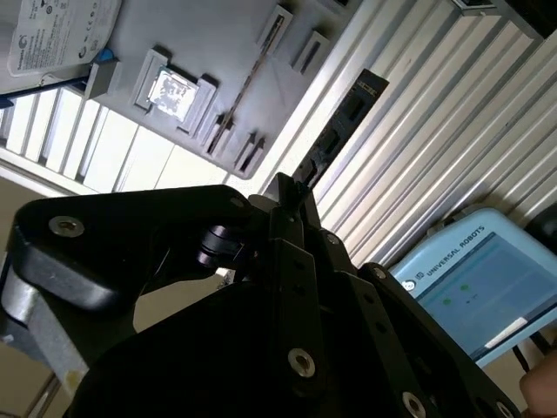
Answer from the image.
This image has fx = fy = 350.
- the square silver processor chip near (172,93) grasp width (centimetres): 4
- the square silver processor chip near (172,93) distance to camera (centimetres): 31
